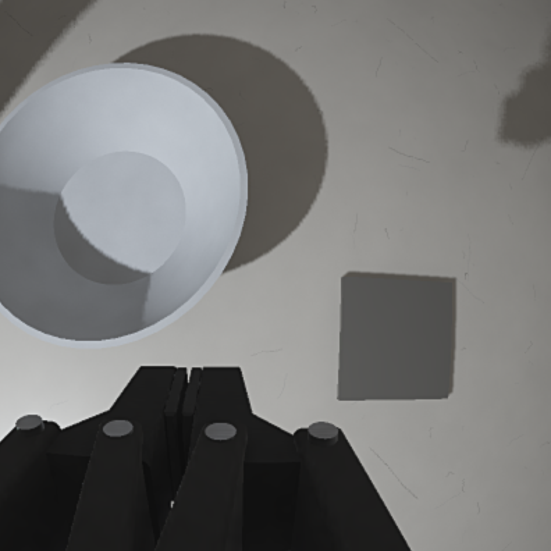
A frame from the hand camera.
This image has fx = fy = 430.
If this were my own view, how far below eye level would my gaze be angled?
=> about 81 degrees
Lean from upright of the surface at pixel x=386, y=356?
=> about 90 degrees
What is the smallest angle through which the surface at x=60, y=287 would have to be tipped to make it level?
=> about 53 degrees
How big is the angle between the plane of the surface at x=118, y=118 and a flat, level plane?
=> about 53 degrees
